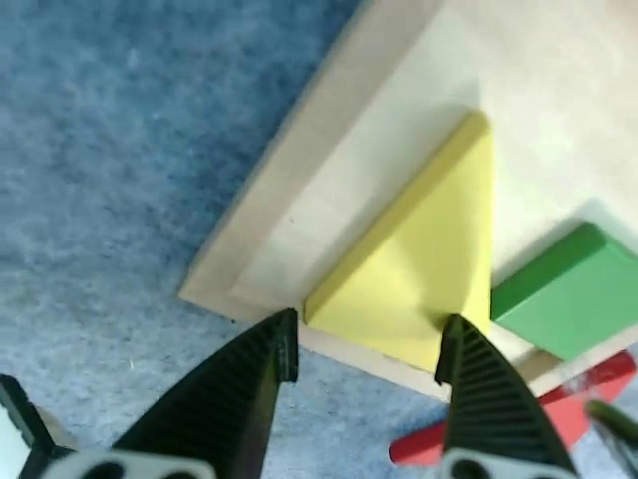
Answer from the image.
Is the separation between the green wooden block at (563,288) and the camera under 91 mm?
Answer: no
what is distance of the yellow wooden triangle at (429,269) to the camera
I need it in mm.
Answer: 112
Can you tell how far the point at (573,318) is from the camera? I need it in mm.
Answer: 122
